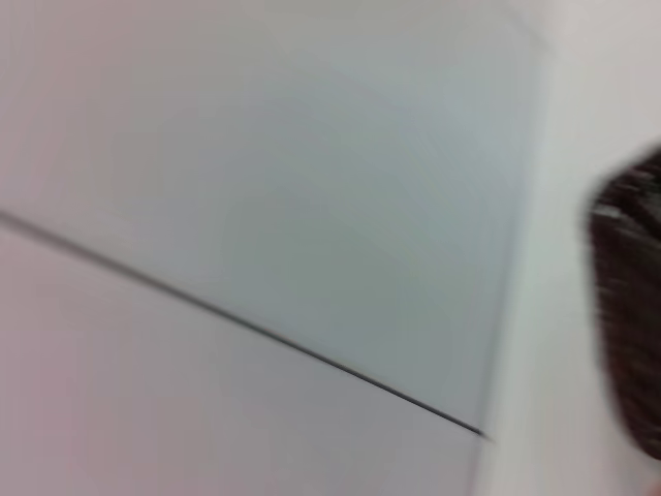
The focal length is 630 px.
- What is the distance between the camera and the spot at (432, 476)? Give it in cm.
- Estimated at 52.2 cm.
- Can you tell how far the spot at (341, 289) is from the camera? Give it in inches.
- Roughly 18.9 in from the viewpoint.
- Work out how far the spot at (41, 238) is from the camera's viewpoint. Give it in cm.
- Depth: 35.2 cm.
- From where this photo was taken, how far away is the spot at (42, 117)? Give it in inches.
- About 14.2 in from the camera.
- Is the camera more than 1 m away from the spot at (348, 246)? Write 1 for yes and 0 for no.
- 0
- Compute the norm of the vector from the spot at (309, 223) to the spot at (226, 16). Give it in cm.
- The distance is about 15.8 cm.
